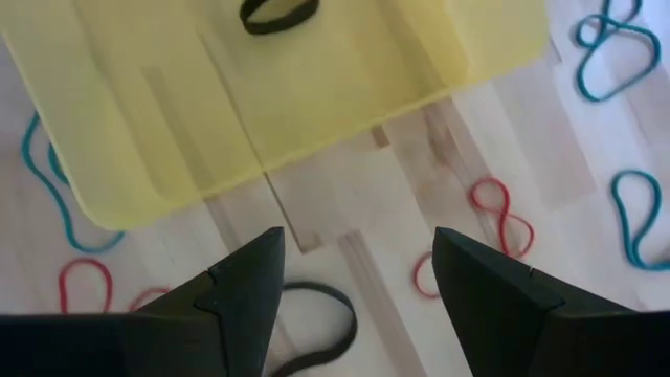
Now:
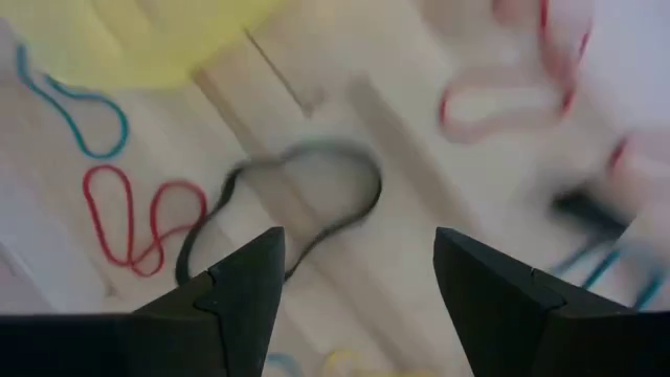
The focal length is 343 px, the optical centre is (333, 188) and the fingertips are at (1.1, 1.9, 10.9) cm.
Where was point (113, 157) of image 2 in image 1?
[101, 253]
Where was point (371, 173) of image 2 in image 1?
[346, 309]
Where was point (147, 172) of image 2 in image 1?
[134, 274]
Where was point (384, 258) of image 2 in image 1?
out of view
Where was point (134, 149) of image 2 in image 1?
[126, 250]
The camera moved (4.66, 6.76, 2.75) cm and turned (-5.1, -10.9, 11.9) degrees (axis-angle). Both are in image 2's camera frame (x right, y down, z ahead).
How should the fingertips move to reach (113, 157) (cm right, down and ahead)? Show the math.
Same point in image 1: (101, 253)
Lens distortion: small
Corrected for the turn = (101, 253) rotated by (5.1, 10.9, -11.9) degrees = (201, 252)
Shift in y = 252 - 157 = 95 px
Pixels from centre = 252 - 188 = 64 px
Depth = (focal length × move down - pixels from centre × move ahead) / shift = (343 × 6.76 - 64 × 2.75) / 95 = (2318.68 - 176) / 95 = 2142.68 / 95 = 22.6 cm
Right of the camera ≈ -14.7 cm
Down from the camera ≈ -2.0 cm
Offset = (right, down, depth) - fingertips = (-14.7, -2.0, 22.6) - (1.1, 1.9, 10.9) = (-15.8, -3.9, 11.7) cm
Between the fingers? no
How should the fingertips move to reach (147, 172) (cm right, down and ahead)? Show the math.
Same point in image 1: (134, 274)
Lens distortion: small
Corrected for the turn = (134, 274) rotated by (5.1, 10.9, -11.9) degrees = (232, 266)
Shift in y = 266 - 172 = 94 px
Pixels from centre = 266 - 188 = 78 px
Depth = (focal length × move down - pixels from centre × move ahead) / shift = (343 × 6.76 - 78 × 2.75) / 94 = (2318.68 - 214.5) / 94 = 2104.18 / 94 = 22.4 cm
Right of the camera ≈ -12.3 cm
Down from the camera ≈ -1.1 cm
Offset = (right, down, depth) - fingertips = (-12.3, -1.1, 22.4) - (1.1, 1.9, 10.9) = (-13.4, -3.0, 11.5) cm
Between the fingers? no
